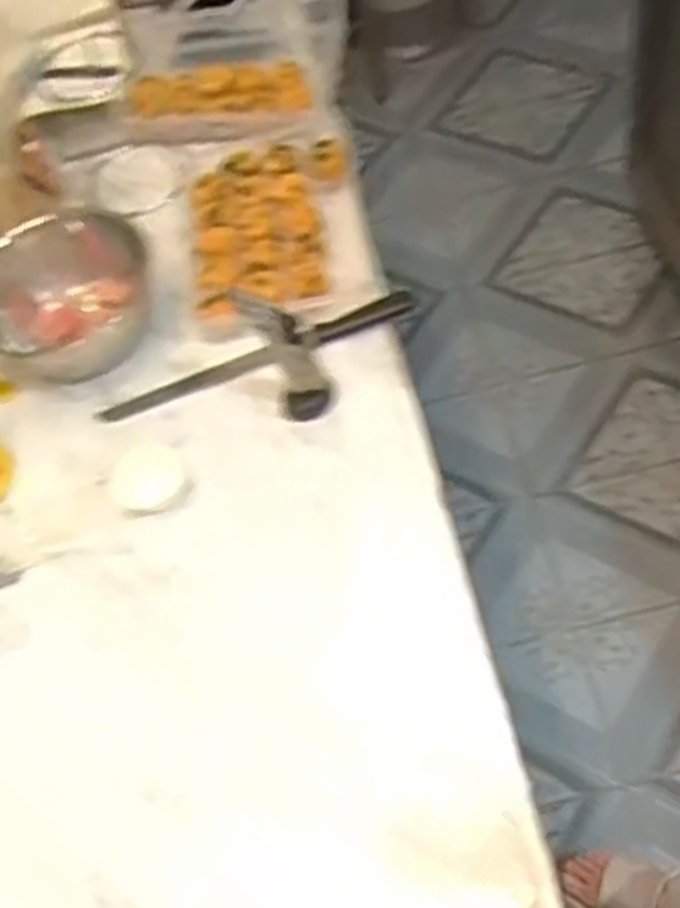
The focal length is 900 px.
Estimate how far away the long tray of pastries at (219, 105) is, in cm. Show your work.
Edge pixels: (124, 111), (312, 89)
Actual span ~ 23.5 cm
Span in the image = sqrt((312 - 124)**2 + (111 - 89)**2) = 189 px
Depth = focal length * actual span / span in the image = 900 * 23.5 / 189 = 111.9 cm
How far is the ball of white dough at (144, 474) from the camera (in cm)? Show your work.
Edge pixels: (108, 481), (190, 481)
Actual span ~ 8.3 cm
Span in the image = 190 - 108 = 82 px
Depth = focal length * actual span / span in the image = 900 * 8.3 / 82 = 91.1 cm
